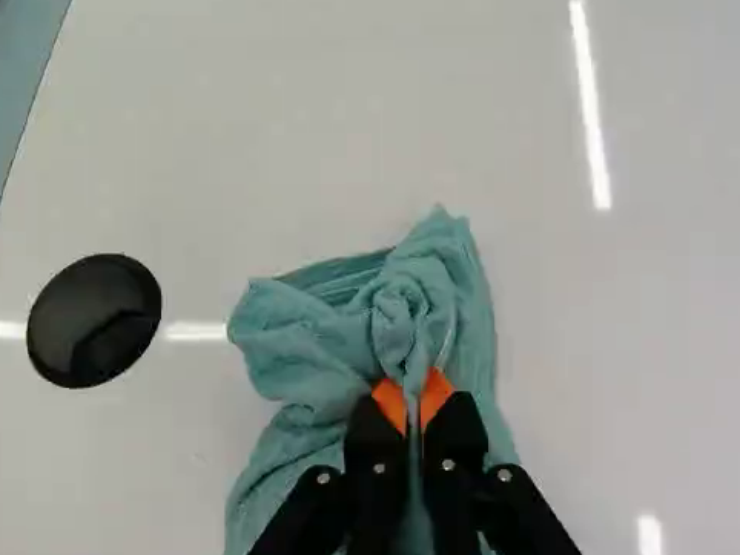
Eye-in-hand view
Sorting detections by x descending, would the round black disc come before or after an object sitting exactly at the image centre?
after
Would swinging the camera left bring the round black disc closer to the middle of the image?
yes
